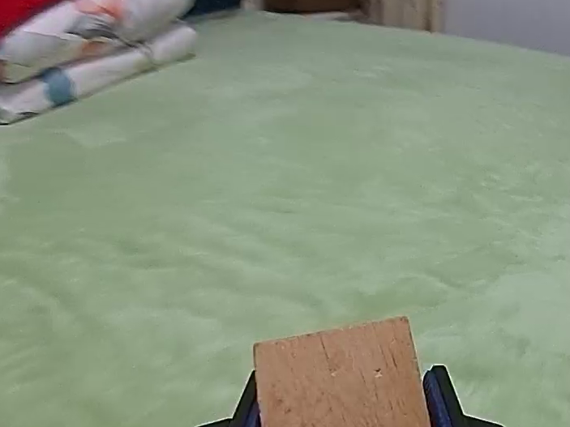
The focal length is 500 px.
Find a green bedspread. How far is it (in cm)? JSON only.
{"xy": [95, 262], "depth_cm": 49.4}
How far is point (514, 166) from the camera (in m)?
0.682
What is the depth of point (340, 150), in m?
0.731
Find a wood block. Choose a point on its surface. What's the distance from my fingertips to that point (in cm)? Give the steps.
Where the fingertips would meet: at (352, 402), depth ≈ 12.9 cm
Wood block: at (343, 402), depth ≈ 9.7 cm
Ahead = object depth − fingertip depth = 9.7 − 12.9 = -3.2 cm
Right of the fingertips ≈ -0.2 cm
Down from the fingertips ≈ -0.9 cm
Distance = √(ahead² + right² + down²) = √((-3.2)² + (-0.2)² + (-0.9)²) = 3.3 cm
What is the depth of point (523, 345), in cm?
38.5
